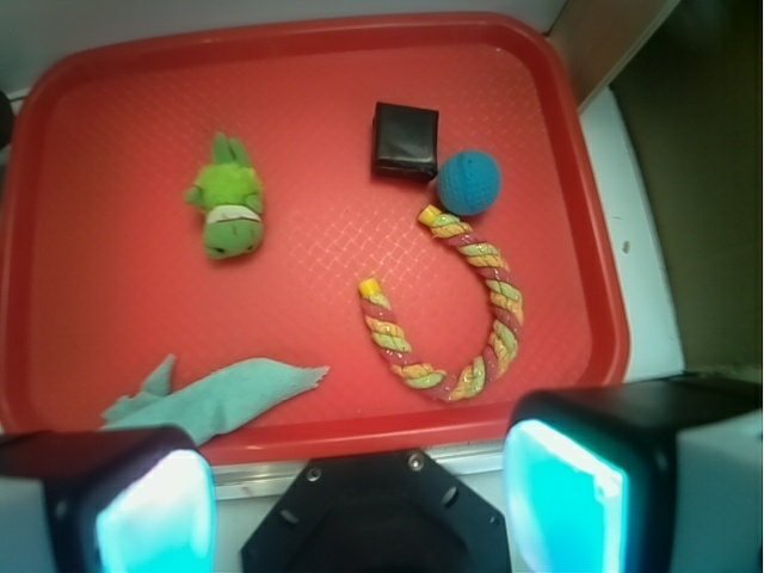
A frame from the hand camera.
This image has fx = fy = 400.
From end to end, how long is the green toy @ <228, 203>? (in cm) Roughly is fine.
Probably 7 cm.
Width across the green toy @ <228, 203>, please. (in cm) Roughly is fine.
Probably around 4 cm.
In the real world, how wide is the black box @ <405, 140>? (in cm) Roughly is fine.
Just about 4 cm.
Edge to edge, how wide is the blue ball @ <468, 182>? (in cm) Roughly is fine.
Maybe 4 cm.
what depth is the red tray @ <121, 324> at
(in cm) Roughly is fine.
25 cm from the camera.
